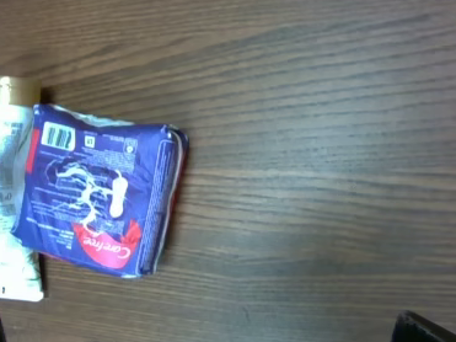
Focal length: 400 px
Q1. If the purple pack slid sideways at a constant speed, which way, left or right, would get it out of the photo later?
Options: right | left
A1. right

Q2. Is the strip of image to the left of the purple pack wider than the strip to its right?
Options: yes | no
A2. no

